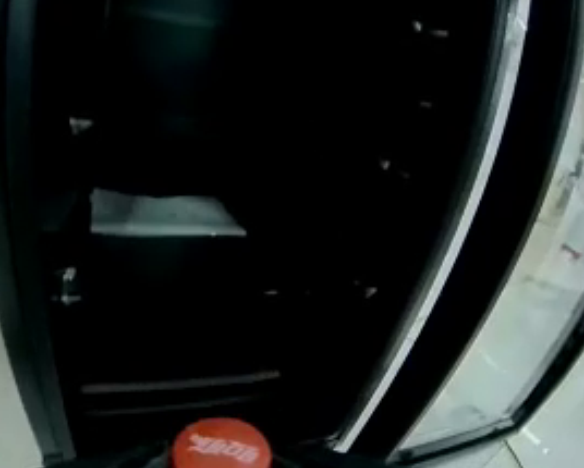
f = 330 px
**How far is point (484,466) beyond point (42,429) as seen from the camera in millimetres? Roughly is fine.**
about 236 mm

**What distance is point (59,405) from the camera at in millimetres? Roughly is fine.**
about 194 mm

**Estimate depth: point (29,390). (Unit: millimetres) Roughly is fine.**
about 179 mm

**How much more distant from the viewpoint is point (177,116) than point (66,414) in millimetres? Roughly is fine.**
about 245 mm

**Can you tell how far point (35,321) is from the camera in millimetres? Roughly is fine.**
about 167 mm

